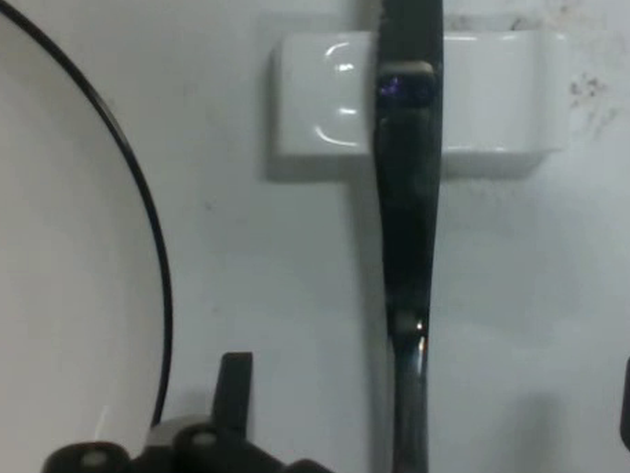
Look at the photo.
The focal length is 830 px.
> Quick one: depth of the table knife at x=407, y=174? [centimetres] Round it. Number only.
20
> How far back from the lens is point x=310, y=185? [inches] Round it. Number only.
8
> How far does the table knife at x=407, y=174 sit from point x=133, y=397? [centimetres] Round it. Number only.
9
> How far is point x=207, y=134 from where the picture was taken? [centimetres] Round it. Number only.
21
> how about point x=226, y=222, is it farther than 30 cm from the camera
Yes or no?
no
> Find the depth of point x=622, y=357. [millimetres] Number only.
221
